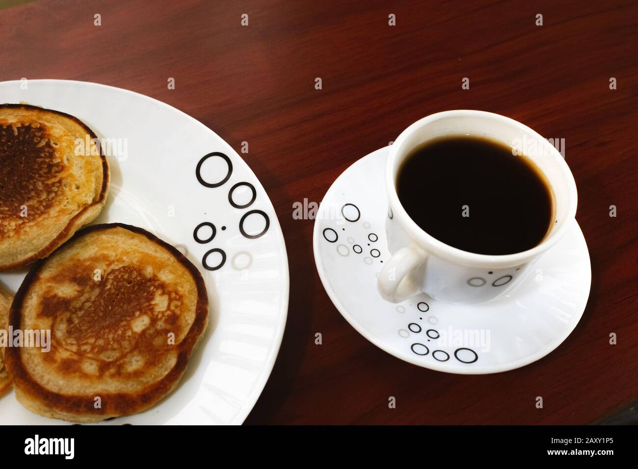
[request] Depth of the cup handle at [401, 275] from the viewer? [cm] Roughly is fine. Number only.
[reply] 30
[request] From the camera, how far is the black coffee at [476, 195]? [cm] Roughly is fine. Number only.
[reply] 32
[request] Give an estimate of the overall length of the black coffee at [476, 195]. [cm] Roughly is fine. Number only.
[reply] 8
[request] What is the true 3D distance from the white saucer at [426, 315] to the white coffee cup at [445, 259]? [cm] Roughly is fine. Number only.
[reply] 5
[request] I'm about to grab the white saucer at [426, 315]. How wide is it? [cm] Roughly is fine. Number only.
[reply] 13
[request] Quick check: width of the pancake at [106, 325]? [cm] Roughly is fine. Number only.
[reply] 11
